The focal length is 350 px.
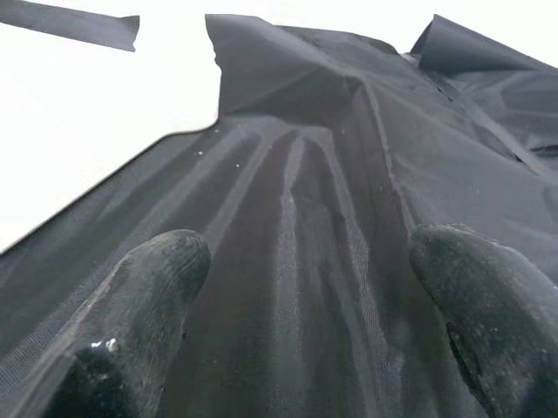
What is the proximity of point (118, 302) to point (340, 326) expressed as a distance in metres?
0.073

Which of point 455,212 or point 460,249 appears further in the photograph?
point 455,212

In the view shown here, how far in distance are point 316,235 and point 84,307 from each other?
0.097 m

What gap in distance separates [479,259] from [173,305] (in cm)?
6.6

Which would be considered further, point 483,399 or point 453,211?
point 453,211

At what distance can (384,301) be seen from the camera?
11.6 centimetres

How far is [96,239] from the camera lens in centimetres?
14.3

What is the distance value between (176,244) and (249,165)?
112 millimetres

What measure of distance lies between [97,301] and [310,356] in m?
0.065

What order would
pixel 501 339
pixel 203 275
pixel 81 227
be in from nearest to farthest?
pixel 501 339, pixel 203 275, pixel 81 227

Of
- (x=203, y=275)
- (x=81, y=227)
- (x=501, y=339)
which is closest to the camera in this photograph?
(x=501, y=339)

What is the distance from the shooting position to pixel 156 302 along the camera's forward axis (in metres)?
0.068

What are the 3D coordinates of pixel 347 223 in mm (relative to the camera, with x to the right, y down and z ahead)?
(29, 8, 152)

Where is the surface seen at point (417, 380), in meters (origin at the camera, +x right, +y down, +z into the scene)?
(0.039, 0.049, 0.099)

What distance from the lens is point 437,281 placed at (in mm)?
85

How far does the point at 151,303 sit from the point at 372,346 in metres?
0.070

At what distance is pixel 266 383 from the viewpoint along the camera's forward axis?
104mm

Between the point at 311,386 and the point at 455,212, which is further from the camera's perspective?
the point at 455,212

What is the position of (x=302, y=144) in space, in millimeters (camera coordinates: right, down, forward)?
(15, -37, 220)

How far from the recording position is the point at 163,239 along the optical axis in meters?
0.090

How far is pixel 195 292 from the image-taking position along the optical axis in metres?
0.091

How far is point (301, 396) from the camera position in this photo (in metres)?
0.097

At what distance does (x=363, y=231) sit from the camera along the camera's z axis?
0.480 ft
